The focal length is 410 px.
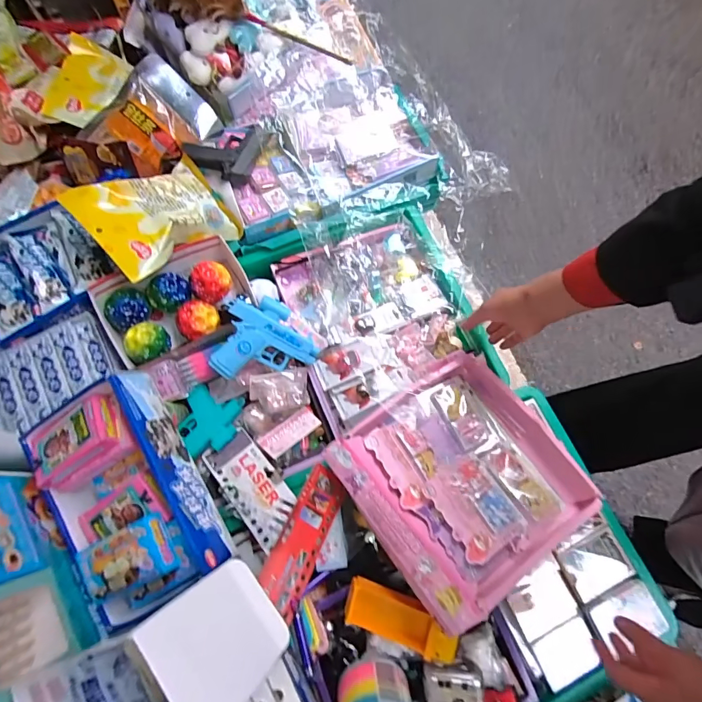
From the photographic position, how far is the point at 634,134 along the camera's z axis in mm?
1222

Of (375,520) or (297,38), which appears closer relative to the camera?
(375,520)

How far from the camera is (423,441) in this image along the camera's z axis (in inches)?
22.55

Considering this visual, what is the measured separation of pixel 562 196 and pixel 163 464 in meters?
1.171

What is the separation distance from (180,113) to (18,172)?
26.5 cm

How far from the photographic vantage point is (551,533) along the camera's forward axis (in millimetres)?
538

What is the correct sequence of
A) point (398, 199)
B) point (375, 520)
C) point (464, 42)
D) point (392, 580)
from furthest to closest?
point (464, 42) → point (398, 199) → point (392, 580) → point (375, 520)

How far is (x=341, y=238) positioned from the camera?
2.333ft

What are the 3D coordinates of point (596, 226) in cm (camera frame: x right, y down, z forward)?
(66.8, -33.7, 111.8)

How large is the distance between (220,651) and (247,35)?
919 mm

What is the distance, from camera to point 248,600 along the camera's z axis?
0.435 m

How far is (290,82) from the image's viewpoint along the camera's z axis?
714mm

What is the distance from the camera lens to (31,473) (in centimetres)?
52.0

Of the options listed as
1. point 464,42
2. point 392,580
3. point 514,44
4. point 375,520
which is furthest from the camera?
point 464,42

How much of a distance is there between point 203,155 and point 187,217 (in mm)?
153

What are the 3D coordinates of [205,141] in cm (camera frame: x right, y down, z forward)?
(-25.2, -36.4, 71.3)

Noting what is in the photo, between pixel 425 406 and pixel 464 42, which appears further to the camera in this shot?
pixel 464 42

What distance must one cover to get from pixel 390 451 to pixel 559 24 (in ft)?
4.911

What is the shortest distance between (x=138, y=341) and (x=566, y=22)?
5.213ft

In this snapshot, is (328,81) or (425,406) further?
(328,81)

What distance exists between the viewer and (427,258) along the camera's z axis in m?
0.644

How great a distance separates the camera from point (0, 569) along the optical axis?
0.406 metres

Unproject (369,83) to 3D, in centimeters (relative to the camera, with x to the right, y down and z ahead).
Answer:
(3.6, -50.2, 77.3)
